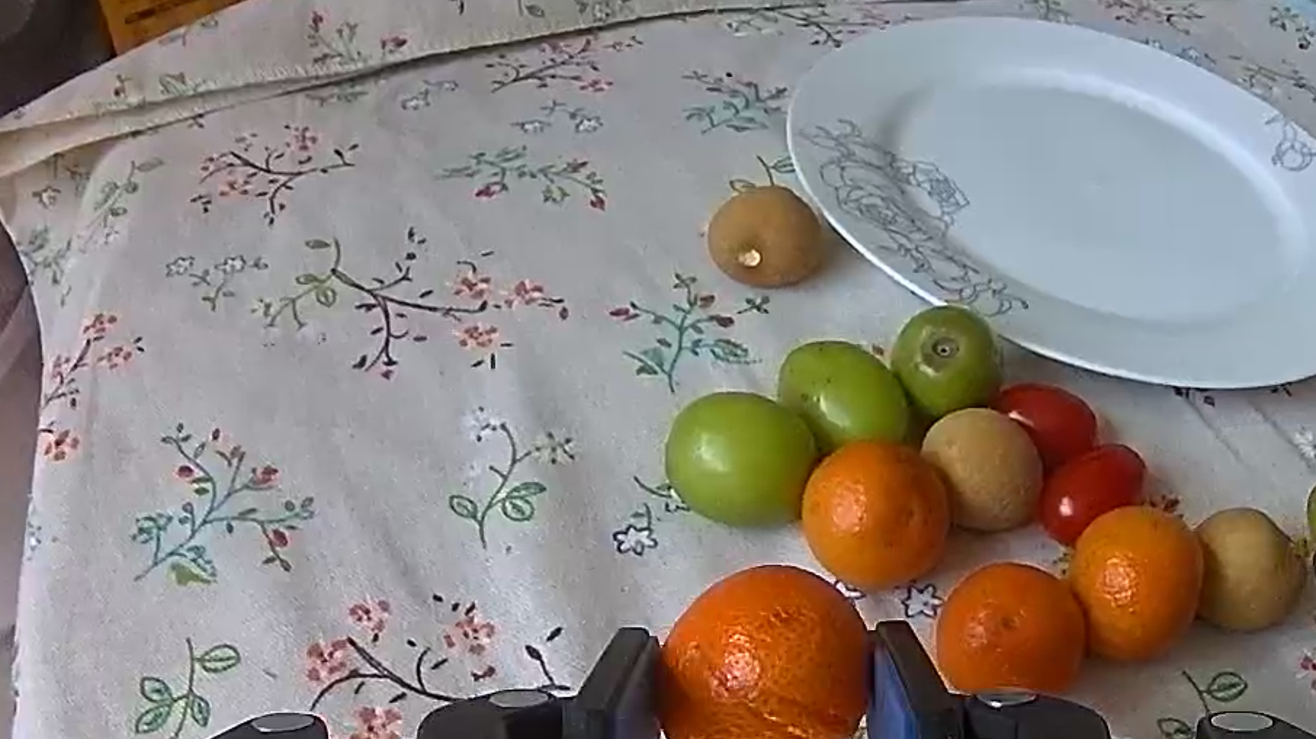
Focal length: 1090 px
> Would you mind estimating how wide the green fruit located at (741, 459) is? Round it.
That'd be about 3 centimeters.
